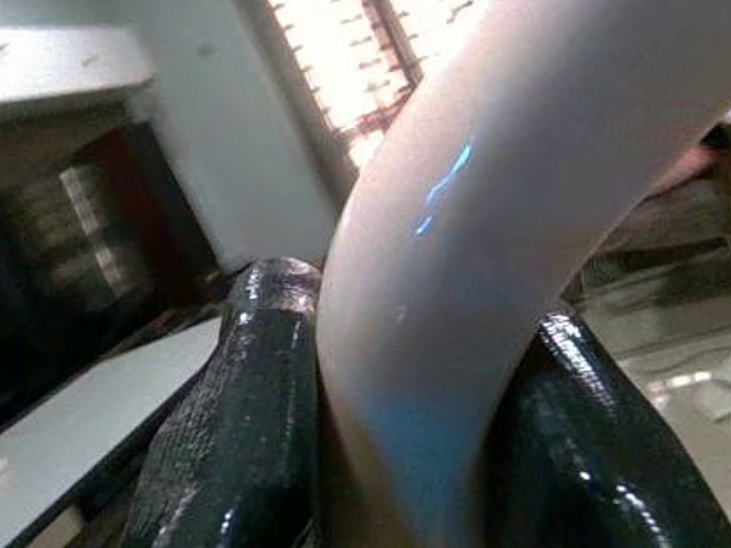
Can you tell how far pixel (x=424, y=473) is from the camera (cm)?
7 centimeters
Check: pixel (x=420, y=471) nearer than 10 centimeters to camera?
yes
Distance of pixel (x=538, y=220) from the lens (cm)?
6 centimeters
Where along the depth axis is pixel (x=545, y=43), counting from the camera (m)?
0.06 meters
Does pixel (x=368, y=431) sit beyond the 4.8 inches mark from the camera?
no
